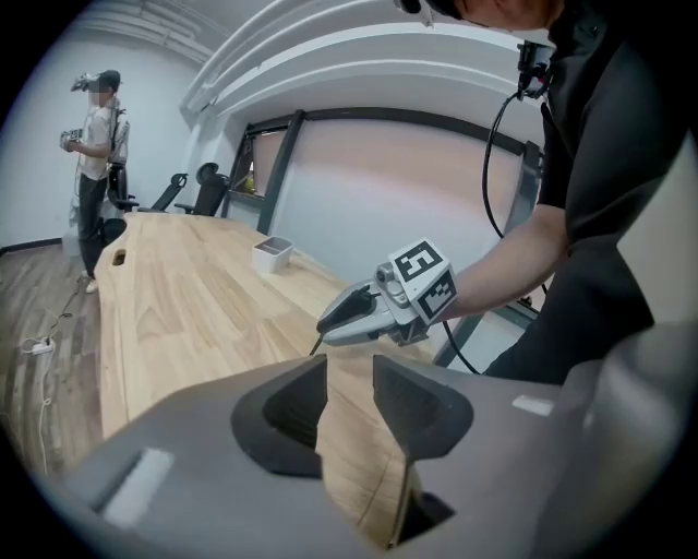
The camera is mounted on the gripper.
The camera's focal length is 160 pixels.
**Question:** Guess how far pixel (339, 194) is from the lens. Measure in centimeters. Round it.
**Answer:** 110

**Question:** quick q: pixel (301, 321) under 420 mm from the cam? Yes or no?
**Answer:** yes

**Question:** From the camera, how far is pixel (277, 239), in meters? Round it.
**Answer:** 0.57

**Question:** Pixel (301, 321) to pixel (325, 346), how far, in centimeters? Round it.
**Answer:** 8

